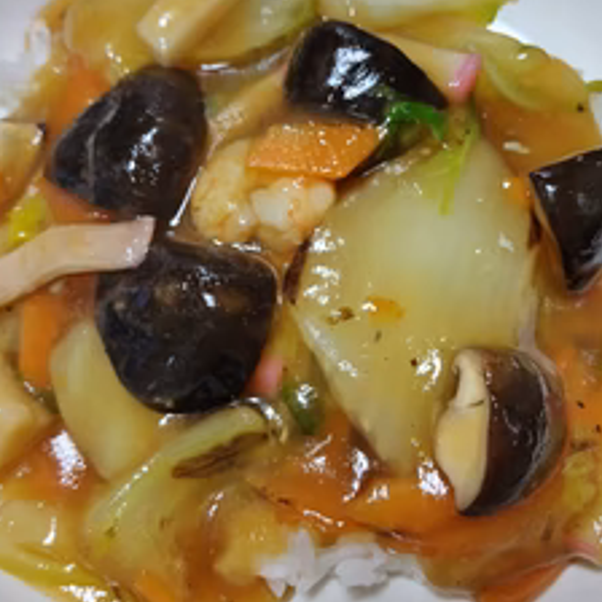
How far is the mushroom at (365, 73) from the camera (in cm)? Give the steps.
Endpoints: (287, 69), (446, 103)
Actual span: about 4.6 cm
Span in pixels = sqrt((446 - 287)^2 + (103 - 69)^2) = 163 px
Focal length: about 710 px
Distance from the camera = focal length * actual span / span in pixels = 710 * 4.6 / 163 = 20.0 cm
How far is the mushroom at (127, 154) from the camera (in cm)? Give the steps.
Endpoints: (168, 66), (101, 213)
Actual span: about 4.2 cm
Span in pixels = sqrt((168 - 101)^2 + (213 - 66)^2) = 162 px
Distance from the camera = focal length * actual span / span in pixels = 710 * 4.2 / 162 = 18.4 cm
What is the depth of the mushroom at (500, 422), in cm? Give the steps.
Endpoints: (487, 349), (487, 514)
Actual span: about 4.1 cm
Span in pixels = 514 - 349 = 165 px
Distance from the camera = focal length * actual span / span in pixels = 710 * 4.1 / 165 = 17.6 cm
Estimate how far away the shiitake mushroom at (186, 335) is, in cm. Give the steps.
Endpoints: (94, 312), (274, 312)
Actual span: about 4.3 cm
Span in pixels = 274 - 94 = 180 px
Distance from the camera = focal length * actual span / span in pixels = 710 * 4.3 / 180 = 17.0 cm
